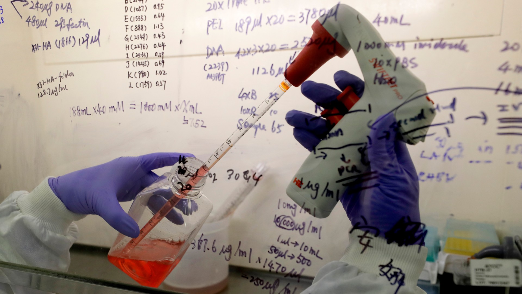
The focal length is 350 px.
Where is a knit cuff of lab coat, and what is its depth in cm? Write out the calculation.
Location: (385, 258)
Edge pixels: (347, 247), (422, 268)
Span in the image = √((422 - 347)² + (268 - 247)²) = 78 px
Physical span ≈ 6.9 cm
Distance from the camera = focal length · physical span / span in the image = 350 · 6.9 / 78 = 31.0 cm
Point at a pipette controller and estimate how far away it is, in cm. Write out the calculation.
Location: (354, 107)
Edge pixels: (327, 215), (371, 24)
Span in the image = √((371 - 327)² + (215 - 24)²) = 196 px
Physical span ≈ 17.4 cm
Distance from the camera = focal length · physical span / span in the image = 350 · 17.4 / 196 = 31.1 cm
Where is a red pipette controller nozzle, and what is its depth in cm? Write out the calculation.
Location: (313, 55)
Edge pixels: (289, 81), (331, 36)
Span in the image = √((331 - 289)² + (81 - 36)²) = 62 px
Physical span ≈ 5.9 cm
Distance from the camera = focal length · physical span / span in the image = 350 · 5.9 / 62 = 33.3 cm
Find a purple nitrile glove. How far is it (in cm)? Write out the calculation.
Location: (384, 168)
Edge pixels: (312, 81), (418, 243)
Span in the image = √((418 - 312)² + (243 - 81)²) = 194 px
Physical span ≈ 17.1 cm
Distance from the camera = focal length · physical span / span in the image = 350 · 17.1 / 194 = 30.9 cm
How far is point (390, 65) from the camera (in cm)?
30.7
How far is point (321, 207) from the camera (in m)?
0.32
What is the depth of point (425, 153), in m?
0.36
